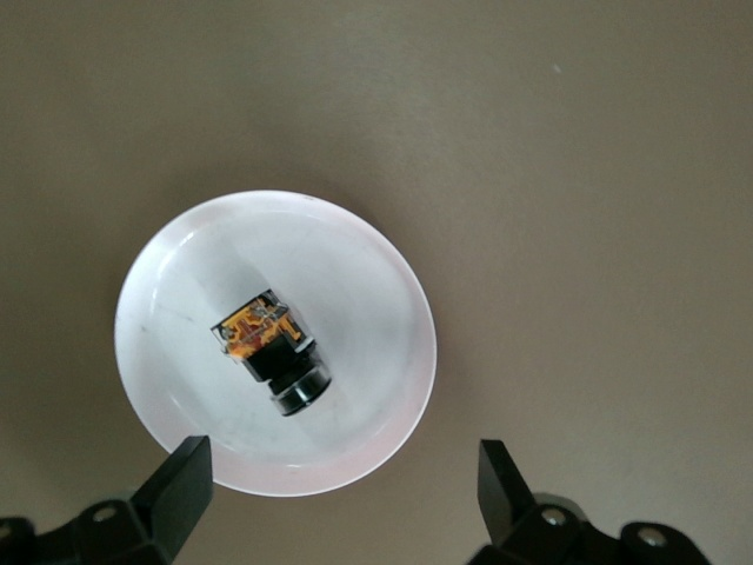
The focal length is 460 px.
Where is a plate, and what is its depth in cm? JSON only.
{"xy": [388, 294], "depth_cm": 26.6}
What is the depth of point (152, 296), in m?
0.27
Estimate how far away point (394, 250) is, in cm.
24.9
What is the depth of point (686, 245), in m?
0.26
